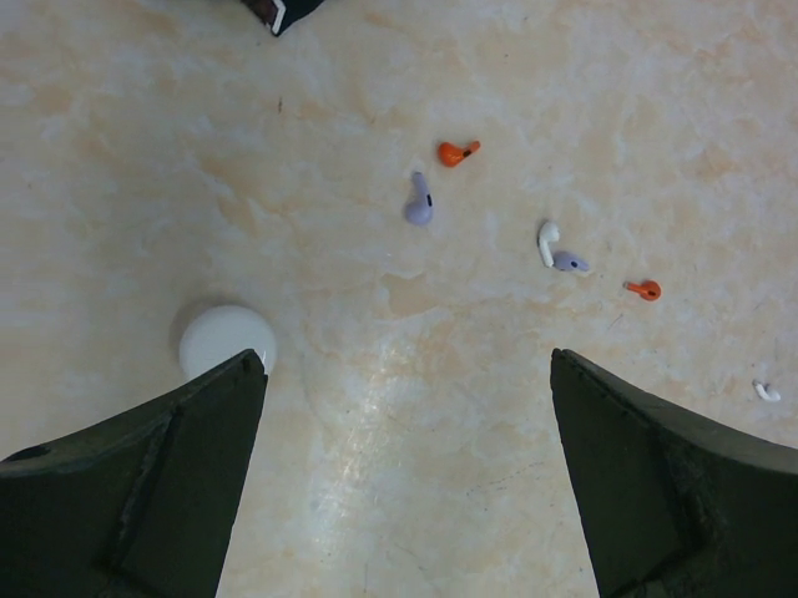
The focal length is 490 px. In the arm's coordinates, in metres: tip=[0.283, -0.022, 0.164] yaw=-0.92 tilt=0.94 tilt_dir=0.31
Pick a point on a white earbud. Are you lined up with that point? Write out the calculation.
White earbud: at (550, 231)
Going straight down, the gripper lands at: (304, 330)
Gap right in the picture ~ 0.174 m
Gap up in the picture ~ 0.066 m
Picture right, in the arm's axes = (cos(yaw), sin(yaw)) = (cos(-0.92), sin(-0.92)) = (0.606, -0.796)
Picture up, in the arm's axes = (-sin(yaw), cos(yaw)) = (0.796, 0.606)
Move = gap right * picture right + gap up * picture up = 0.174 * (0.606, -0.796) + 0.066 * (0.796, 0.606) = (0.158, -0.099) m
Target = tip + move = (0.283, -0.022) + (0.158, -0.099) = (0.441, -0.121) m
Distance to move = sqrt(0.158**2 + (-0.099)**2) = 0.186 m
Lined up (within 0.02 m)? 0.186 >= 0.02, so no
